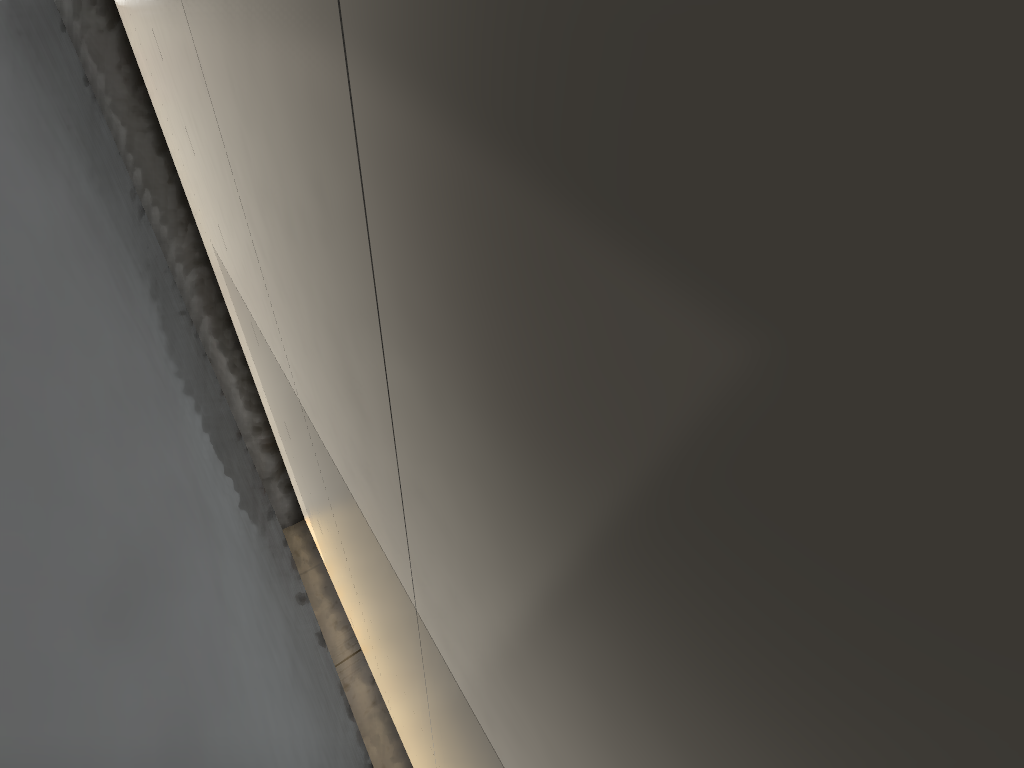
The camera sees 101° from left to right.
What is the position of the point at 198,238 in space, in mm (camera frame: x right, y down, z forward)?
(-838, -389, 1129)

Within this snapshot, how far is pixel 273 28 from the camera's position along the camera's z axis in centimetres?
16.5

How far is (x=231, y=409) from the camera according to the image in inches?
56.24

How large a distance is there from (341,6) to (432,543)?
219 millimetres

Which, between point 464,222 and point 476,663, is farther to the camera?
point 476,663

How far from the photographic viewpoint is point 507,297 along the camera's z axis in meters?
0.098

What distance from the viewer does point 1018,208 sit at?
0.035 m

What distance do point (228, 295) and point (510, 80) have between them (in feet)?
3.787

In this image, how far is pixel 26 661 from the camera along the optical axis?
6.2 centimetres

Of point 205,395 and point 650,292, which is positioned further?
point 205,395

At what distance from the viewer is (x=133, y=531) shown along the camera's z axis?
0.124 m

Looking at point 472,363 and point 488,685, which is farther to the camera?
point 488,685

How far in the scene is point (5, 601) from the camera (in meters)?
0.063

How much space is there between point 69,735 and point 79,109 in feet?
2.179

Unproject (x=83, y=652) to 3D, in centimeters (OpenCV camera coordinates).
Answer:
(-7.8, 4.9, 7.7)

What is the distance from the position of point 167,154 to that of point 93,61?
185 millimetres

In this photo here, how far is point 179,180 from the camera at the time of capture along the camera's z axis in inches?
41.16

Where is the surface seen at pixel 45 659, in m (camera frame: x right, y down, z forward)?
(-0.073, 0.043, 0.067)

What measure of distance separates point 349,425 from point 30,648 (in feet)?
0.810

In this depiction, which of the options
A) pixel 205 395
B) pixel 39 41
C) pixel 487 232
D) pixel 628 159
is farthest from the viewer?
pixel 205 395

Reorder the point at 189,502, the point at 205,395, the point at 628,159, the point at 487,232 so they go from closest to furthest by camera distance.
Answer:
the point at 628,159, the point at 487,232, the point at 189,502, the point at 205,395

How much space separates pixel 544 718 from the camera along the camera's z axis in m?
0.173

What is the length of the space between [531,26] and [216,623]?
22.6 centimetres
